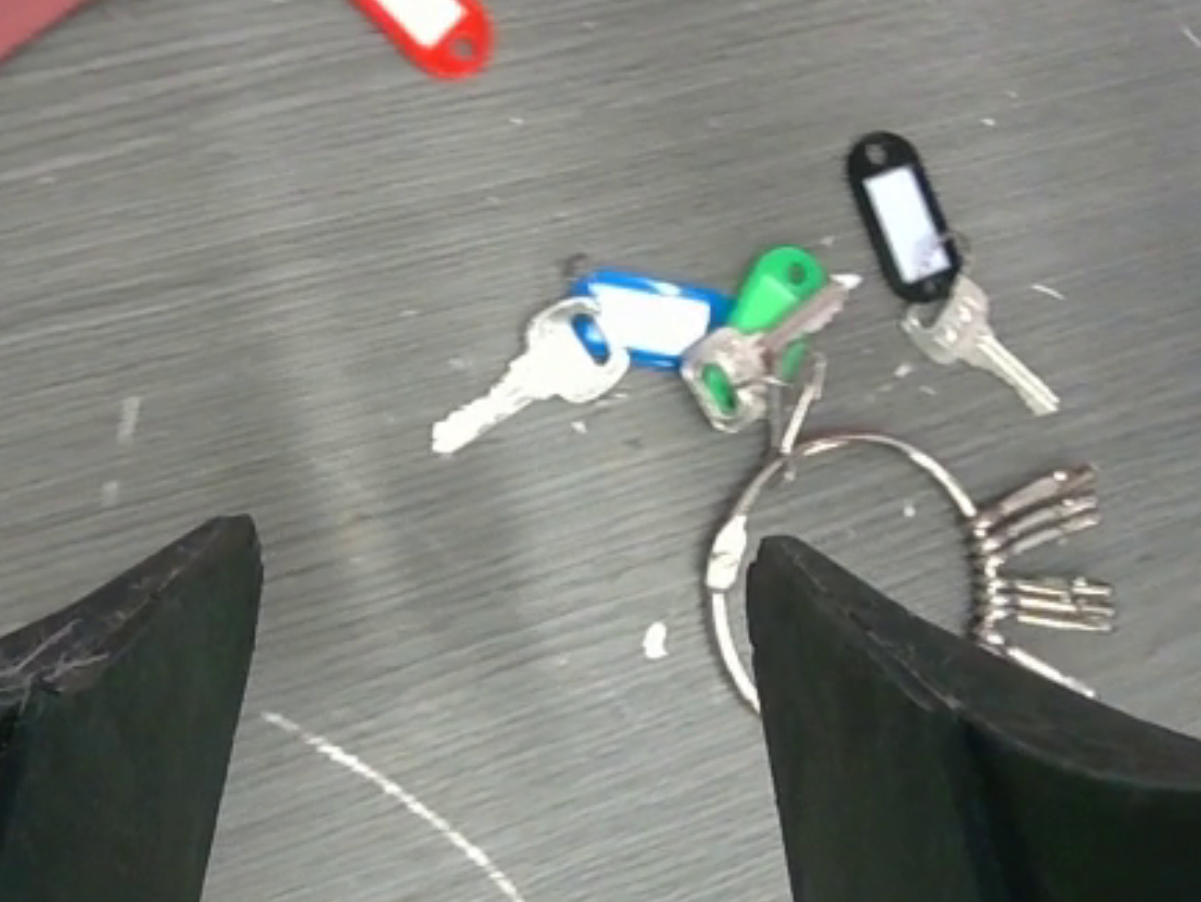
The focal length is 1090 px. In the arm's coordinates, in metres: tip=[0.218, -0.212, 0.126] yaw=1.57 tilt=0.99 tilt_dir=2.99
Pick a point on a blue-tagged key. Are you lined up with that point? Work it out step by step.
Blue-tagged key: at (655, 317)
Going straight down, the gripper lands at: (394, 541)
Gap right in the picture: about 0.065 m
Gap up in the picture: about 0.057 m
Picture right, in the arm's axes = (cos(yaw), sin(yaw)) = (cos(1.57), sin(1.57)) = (0.001, 1.000)
Picture up, in the arm's axes = (-sin(yaw), cos(yaw)) = (-1.000, 0.001)
Move = gap right * picture right + gap up * picture up = 0.065 * (0.001, 1.000) + 0.057 * (-1.000, 0.001) = (-0.057, 0.065) m
New position = tip + move = (0.218, -0.212) + (-0.057, 0.065) = (0.161, -0.147) m
Distance to move = sqrt((-0.057)^2 + 0.065^2) = 0.086 m
Lined up (within 0.02 m)? 0.086 >= 0.02, so no
